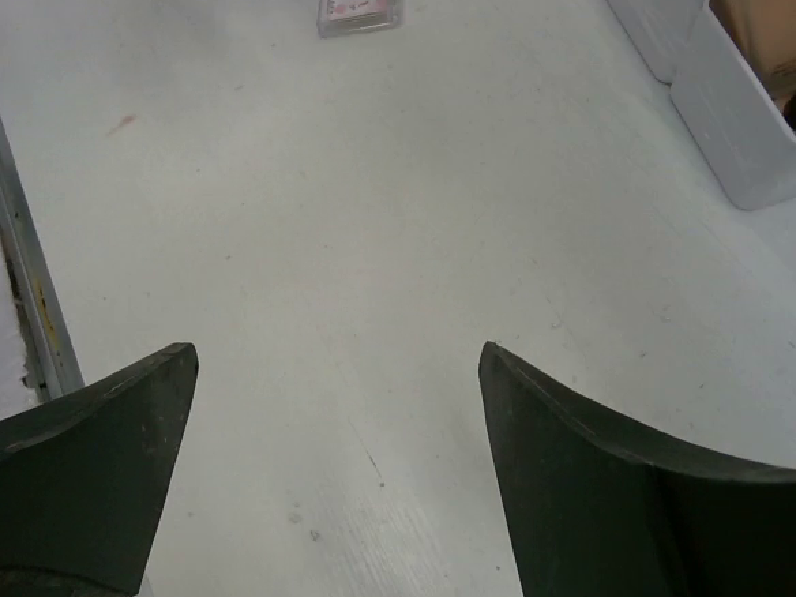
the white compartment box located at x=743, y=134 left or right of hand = Right
